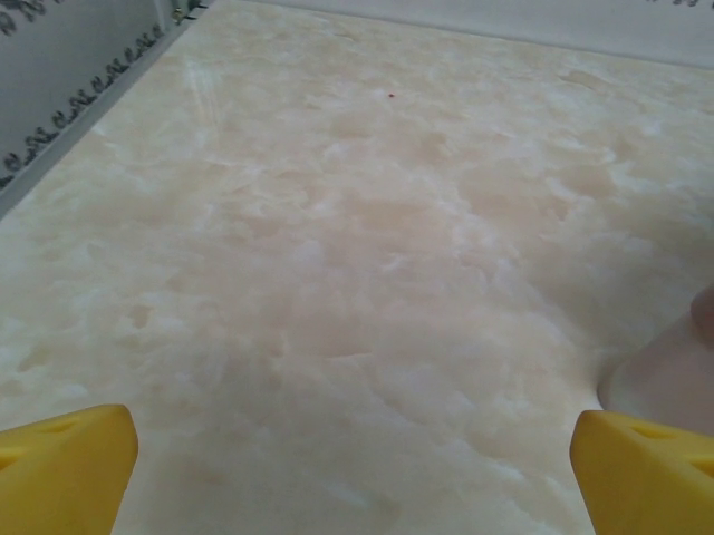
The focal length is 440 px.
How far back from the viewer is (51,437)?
0.075 metres

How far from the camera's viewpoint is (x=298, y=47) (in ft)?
1.301

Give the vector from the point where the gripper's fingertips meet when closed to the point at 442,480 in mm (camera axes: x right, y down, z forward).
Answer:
(37, 52, 86)

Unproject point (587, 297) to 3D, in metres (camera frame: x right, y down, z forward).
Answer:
(0.131, 0.014, 0.241)

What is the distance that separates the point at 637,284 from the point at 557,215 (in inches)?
2.44

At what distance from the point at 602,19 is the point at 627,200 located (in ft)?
0.857

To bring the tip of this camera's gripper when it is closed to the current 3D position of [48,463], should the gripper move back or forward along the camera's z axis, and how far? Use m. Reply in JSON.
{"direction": "back", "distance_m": 0.025}

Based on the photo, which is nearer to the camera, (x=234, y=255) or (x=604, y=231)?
(x=234, y=255)

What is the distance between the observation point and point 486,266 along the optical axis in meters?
0.250

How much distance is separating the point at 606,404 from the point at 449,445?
77 millimetres

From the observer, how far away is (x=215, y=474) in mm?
176

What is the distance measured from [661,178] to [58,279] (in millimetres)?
389

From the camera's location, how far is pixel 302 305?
0.228 m

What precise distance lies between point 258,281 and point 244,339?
0.116ft

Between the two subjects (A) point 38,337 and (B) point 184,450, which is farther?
(A) point 38,337

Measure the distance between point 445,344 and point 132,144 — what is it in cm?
24.8

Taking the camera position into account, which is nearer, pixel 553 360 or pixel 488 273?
pixel 553 360

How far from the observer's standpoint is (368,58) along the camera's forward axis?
1.278 ft

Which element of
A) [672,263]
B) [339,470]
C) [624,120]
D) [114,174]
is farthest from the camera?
[624,120]

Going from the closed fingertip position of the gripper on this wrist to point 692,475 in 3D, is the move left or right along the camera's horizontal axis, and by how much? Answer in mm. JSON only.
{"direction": "right", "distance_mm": 50}

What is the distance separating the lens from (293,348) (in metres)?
0.213

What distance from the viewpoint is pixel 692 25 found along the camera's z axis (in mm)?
426

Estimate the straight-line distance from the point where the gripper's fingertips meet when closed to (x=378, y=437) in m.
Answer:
0.103

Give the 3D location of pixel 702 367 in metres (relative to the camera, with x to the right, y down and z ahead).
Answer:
(0.122, 0.033, 0.150)

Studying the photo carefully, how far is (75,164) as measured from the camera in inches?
11.24

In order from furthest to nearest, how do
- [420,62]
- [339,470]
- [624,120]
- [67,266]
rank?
[420,62] > [624,120] > [67,266] > [339,470]

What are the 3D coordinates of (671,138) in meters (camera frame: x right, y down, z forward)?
(0.251, -0.104, 0.339)
